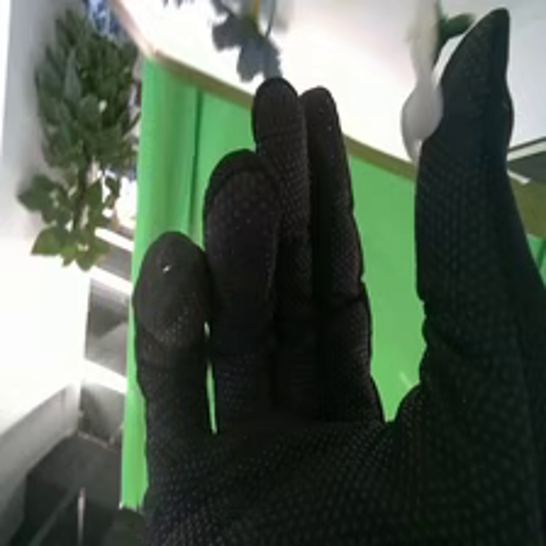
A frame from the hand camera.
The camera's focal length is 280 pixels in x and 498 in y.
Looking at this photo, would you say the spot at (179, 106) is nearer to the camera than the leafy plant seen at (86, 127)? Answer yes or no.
Yes.

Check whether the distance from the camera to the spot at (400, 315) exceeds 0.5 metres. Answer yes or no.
Yes.

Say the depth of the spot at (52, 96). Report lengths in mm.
Roughly 2348 millimetres.

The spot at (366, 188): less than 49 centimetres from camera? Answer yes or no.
No.

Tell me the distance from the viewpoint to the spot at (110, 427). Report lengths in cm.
Roughly 333.7 centimetres.

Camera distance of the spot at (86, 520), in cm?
Roughly 256.9 centimetres.

